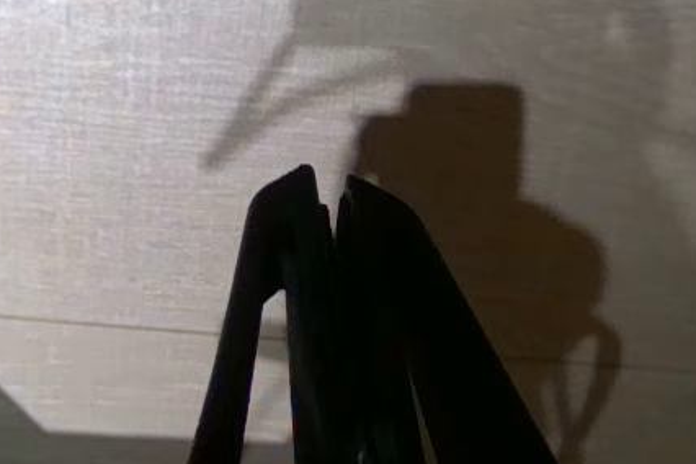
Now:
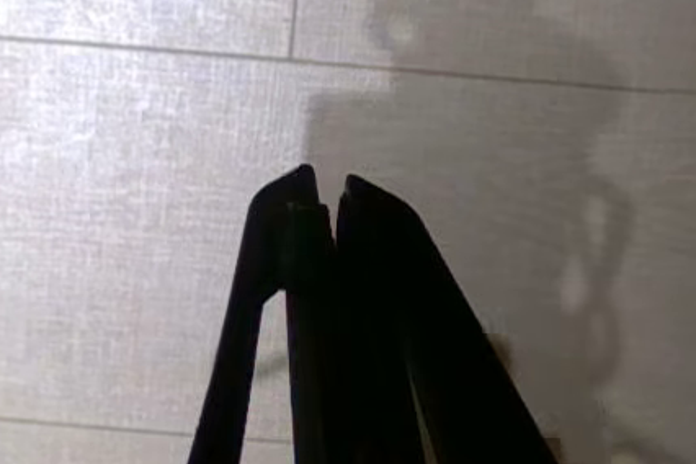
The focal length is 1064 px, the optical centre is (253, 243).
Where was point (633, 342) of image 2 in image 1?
[688, 235]
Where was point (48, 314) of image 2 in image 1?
[26, 202]
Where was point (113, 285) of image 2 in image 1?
[99, 170]
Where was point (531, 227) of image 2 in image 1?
[582, 107]
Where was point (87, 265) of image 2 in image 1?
[68, 148]
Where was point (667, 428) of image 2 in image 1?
out of view
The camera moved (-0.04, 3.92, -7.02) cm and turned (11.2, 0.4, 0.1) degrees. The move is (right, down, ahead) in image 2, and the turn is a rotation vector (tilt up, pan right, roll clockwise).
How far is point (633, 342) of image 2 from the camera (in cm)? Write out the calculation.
In image 1: (688, 235)
Lens distortion: small
Without the rotation = (688, 235) rotated by (-11.2, -0.4, -0.1) degrees = (687, 444)
Parallax in y = 444 − 342 = 102 px
Pixels from centre = 444 − 243 = 201 px
Depth = (focal length × move down − pixels from centre × move ahead) / parallax = (1064 × 3.92 − 201 × (-7.02)) / 102 = (4170.88 − (-1411.02)) / 102 = 5581.9 / 102 = 54.7 cm
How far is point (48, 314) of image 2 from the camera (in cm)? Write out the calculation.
In image 1: (26, 202)
Lens distortion: small
Without the rotation = (26, 202) rotated by (-11.2, -0.4, -0.1) degrees = (16, 412)
Parallax in y = 412 − 314 = 98 px
Pixels from centre = 412 − 243 = 169 px
Depth = (focal length × move down − pixels from centre × move ahead) / parallax = (1064 × 3.92 − 169 × (-7.02)) / 98 = (4170.88 − (-1186.38)) / 98 = 5357.26 / 98 = 54.7 cm
